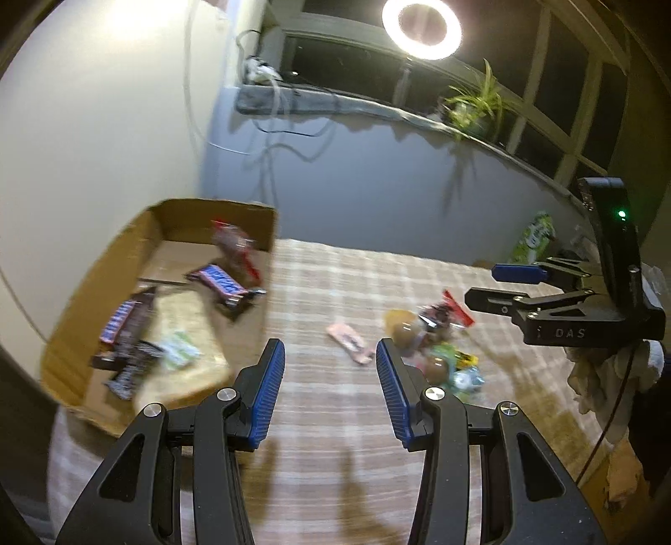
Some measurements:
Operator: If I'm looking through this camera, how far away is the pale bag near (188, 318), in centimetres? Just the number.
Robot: 18.2
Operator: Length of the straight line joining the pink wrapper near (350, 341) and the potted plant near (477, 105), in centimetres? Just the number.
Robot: 78.5
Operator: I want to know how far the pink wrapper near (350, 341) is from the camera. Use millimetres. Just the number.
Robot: 241
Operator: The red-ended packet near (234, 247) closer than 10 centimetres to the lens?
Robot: Nope
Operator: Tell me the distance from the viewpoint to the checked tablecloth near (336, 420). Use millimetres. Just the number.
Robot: 184
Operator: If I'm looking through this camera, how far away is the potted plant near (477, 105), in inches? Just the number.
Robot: 21.7
